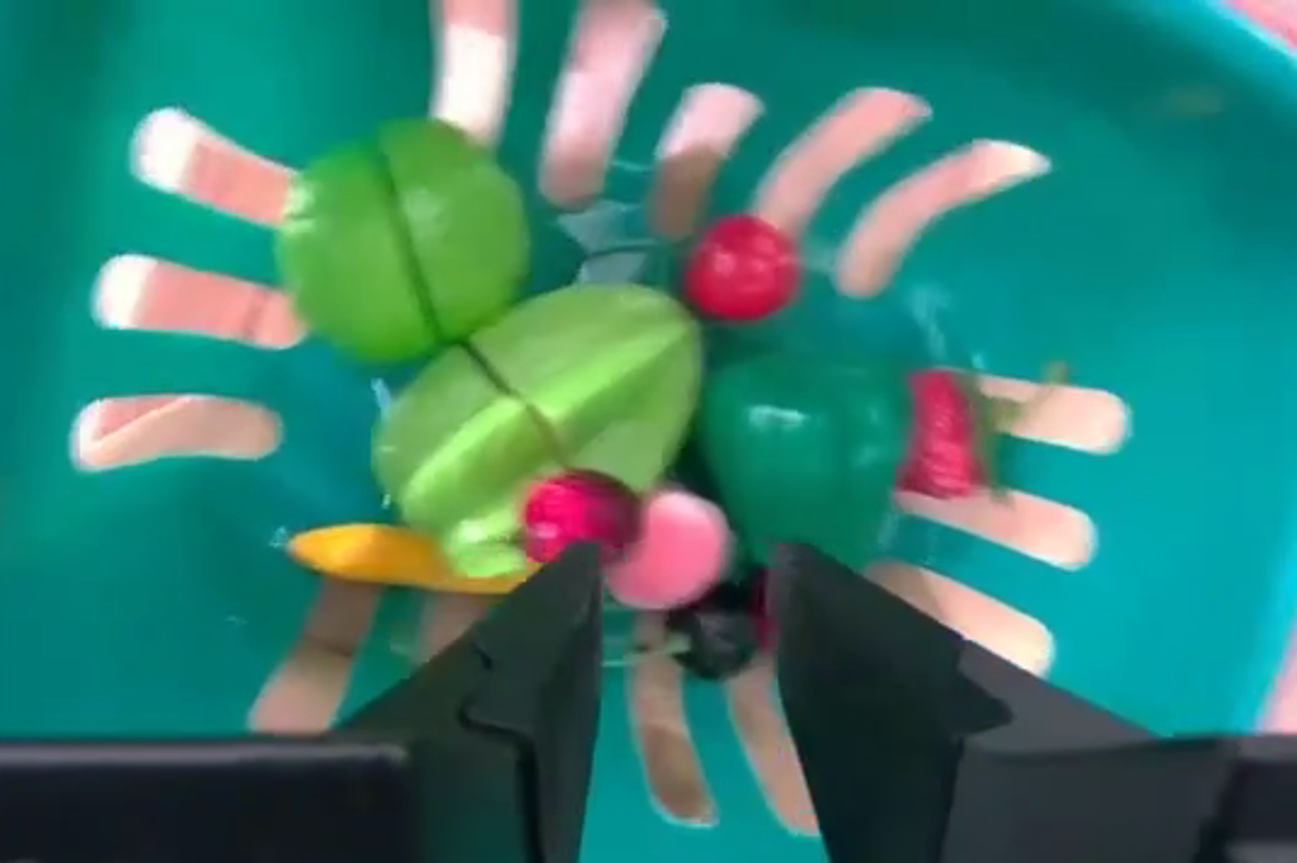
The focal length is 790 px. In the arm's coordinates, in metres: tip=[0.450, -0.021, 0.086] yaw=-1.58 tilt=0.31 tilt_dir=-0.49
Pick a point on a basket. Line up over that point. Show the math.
Basket: pixel (81, 602)
Going straight down, the gripper lands at: (641, 516)
Error right in the image ≈ -0.104 m
Error up in the image ≈ -0.012 m
Image right, in the arm's axes = (cos(yaw), sin(yaw)) = (cos(-1.58), sin(-1.58)) = (-0.009, -1.000)
Image up, in the arm's axes = (-sin(yaw), cos(yaw)) = (1.000, -0.009)
Move = error right × image right + error up × image up = -0.104 × (-0.009, -1.000) + (-0.012) × (1.000, -0.009) = (-0.011, 0.104) m
Target = tip + move = (0.450, -0.021) + (-0.011, 0.104) = (0.439, 0.083) m
Distance to move = √((-0.011)² + 0.104²) = 0.105 m
Lined up before moving (within 0.02 m)? 0.105 ≥ 0.02, so no
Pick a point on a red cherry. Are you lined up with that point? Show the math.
Red cherry: pixel (745, 265)
Going straight down, the gripper lands at: (641, 516)
Error right in the image ≈ 0.028 m
Error up in the image ≈ 0.054 m
Image right, in the arm's axes = (cos(yaw), sin(yaw)) = (cos(-1.58), sin(-1.58)) = (-0.009, -1.000)
Image up, in the arm's axes = (-sin(yaw), cos(yaw)) = (1.000, -0.009)
Move = error right × image right + error up × image up = 0.028 × (-0.009, -1.000) + 0.054 × (1.000, -0.009) = (0.054, -0.028) m
Target = tip + move = (0.450, -0.021) + (0.054, -0.028) = (0.504, -0.049) m
Distance to move = √(0.054² + (-0.028)²) = 0.061 m
Lined up (within 0.02 m)? 0.061 ≥ 0.02, so no
